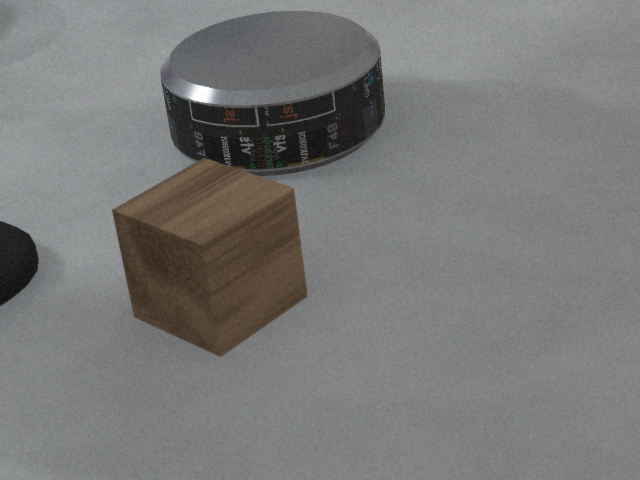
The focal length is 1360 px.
[request] When you look at this picture and think about how far things are from the camera, which would you say is nearer, the surface at (427, 68) or the surface at (264, 239)?
[reply] The surface at (264, 239).
[request] When you look at this picture and think about how far things are from the camera, which would you say is nearer, the can at pixel (274, 91) or the block at pixel (212, 254)?
[reply] The block.
[request] When you look at this picture and think about how far things are from the camera, which would you say is nearer, the surface at (559, 207) or the surface at (203, 304)?
[reply] The surface at (203, 304).
[request] When you look at this picture and think about how far things are from the camera, which would you say is nearer, the surface at (567, 353) or the surface at (298, 28)?
[reply] The surface at (567, 353).
[request] From the surface at (567, 353), how far is the can at pixel (274, 91) (cm)?
[reply] Approximately 15.6 centimeters.
